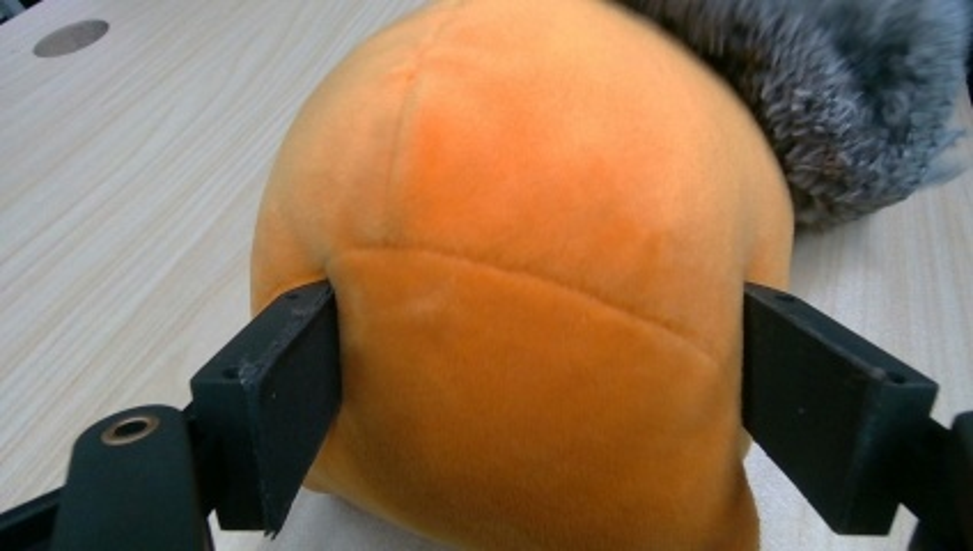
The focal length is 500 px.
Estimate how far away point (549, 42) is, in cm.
8.3
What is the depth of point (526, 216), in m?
0.073
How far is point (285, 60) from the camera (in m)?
0.287
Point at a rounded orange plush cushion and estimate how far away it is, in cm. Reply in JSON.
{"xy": [528, 191], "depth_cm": 7.4}
